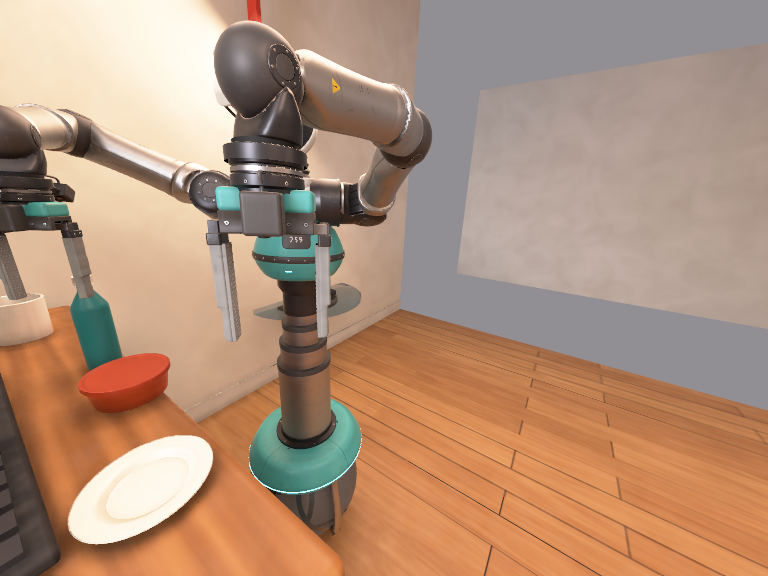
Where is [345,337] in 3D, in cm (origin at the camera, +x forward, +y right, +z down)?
(234.1, -32.6, 41.9)

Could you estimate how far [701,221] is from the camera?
3125 mm

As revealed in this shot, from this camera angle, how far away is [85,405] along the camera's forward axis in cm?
48.7

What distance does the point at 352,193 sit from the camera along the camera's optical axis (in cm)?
70.2

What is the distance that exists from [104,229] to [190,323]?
1.632 feet

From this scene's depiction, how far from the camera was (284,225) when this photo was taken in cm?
24.3

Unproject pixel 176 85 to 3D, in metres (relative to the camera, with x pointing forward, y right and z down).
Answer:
(1.090, -0.818, -0.798)

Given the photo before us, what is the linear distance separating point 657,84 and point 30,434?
510.9 centimetres

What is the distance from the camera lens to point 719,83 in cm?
284.5

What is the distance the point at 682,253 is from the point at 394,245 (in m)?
3.460

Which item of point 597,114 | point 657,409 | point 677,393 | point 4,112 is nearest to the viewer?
point 4,112

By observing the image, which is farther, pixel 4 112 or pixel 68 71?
pixel 68 71

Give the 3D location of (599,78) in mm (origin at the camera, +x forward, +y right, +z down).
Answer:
(3321, 2587, -2515)

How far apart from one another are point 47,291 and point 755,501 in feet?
9.291

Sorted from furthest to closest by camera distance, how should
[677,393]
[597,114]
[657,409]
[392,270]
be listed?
[597,114] > [392,270] > [677,393] > [657,409]

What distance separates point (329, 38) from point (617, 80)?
11.769ft

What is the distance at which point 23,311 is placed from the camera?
25.70 inches

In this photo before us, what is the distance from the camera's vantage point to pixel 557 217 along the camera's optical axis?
12.658ft

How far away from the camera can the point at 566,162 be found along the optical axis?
3670 mm

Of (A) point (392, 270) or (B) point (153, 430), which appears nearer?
(B) point (153, 430)

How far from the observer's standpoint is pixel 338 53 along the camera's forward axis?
170.7 cm

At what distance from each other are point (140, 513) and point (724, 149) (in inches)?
196.05

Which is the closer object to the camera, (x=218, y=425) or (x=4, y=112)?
(x=4, y=112)
